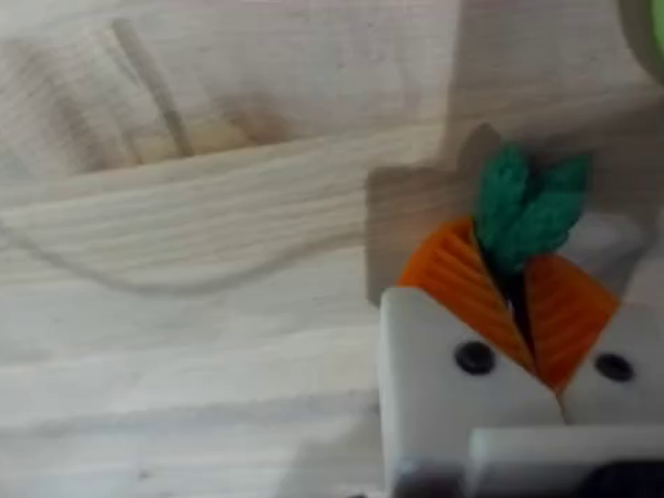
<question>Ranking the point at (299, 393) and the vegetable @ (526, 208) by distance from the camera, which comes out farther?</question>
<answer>It would be the point at (299, 393).</answer>
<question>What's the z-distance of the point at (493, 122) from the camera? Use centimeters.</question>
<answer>About 16.4 cm from the camera.</answer>
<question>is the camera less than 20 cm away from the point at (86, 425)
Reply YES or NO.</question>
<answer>NO</answer>
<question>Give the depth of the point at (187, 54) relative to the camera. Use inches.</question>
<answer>That's 6.4 in.</answer>
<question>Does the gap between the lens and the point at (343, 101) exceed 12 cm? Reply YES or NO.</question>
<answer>YES</answer>
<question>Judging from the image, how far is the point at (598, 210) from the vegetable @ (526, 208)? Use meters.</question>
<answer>Just about 0.027 m.</answer>
